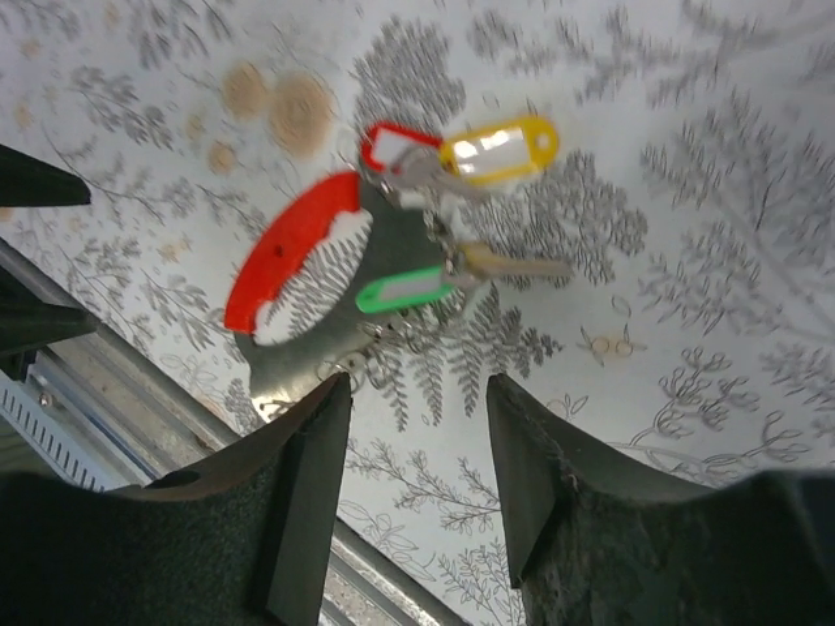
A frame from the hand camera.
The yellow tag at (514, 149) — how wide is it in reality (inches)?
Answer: About 0.9 in
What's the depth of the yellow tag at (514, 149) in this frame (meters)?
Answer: About 0.206 m
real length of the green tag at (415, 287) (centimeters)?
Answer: About 4.1 cm
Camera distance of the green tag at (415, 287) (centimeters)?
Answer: About 22.3 cm
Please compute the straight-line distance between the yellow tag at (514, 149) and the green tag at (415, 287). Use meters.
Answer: About 0.070 m
